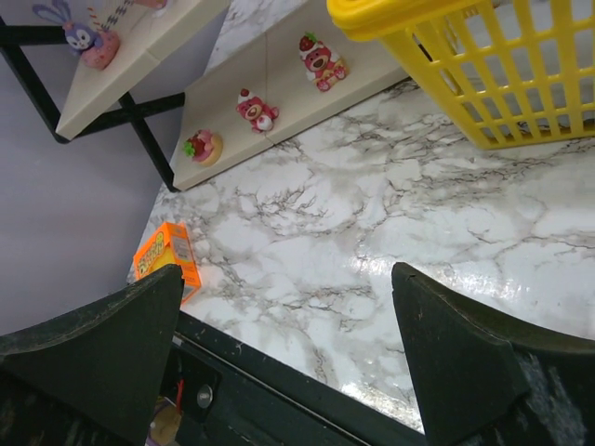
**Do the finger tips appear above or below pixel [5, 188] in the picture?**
The finger tips appear below pixel [5, 188] in the picture.

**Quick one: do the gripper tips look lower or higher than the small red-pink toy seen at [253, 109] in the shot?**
In the shot, the gripper tips appear lower than the small red-pink toy seen at [253, 109].

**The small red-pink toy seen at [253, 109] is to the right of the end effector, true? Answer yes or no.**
no

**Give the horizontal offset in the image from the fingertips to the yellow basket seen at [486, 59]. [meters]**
0.136 meters right or so.

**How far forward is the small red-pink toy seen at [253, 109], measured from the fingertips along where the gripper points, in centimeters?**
39.0 centimeters forward.

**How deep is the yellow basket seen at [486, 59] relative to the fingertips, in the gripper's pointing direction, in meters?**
Roughly 0.165 meters.

